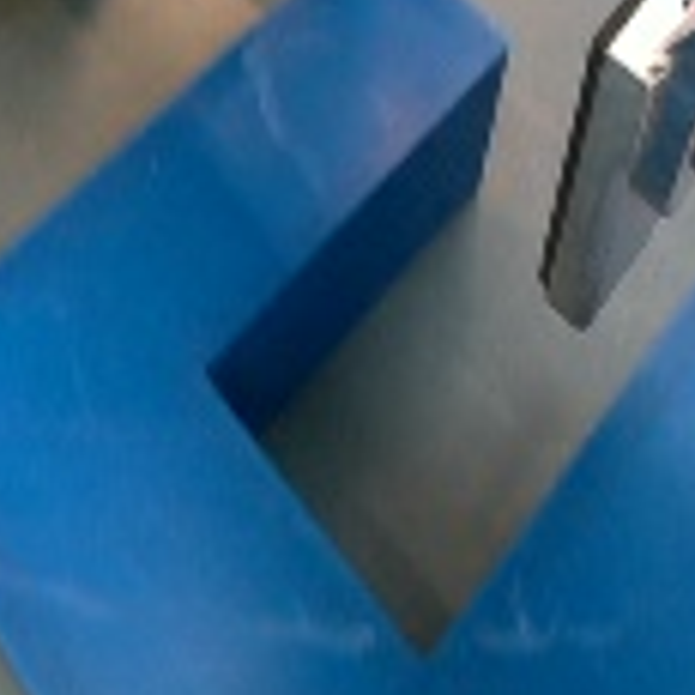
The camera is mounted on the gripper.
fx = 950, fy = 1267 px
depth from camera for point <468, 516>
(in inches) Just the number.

6.0

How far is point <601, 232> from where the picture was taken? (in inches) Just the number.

4.9

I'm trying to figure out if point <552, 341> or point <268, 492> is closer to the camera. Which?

point <268, 492>

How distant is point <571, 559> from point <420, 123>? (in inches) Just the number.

2.1

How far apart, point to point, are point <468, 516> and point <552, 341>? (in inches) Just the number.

1.1

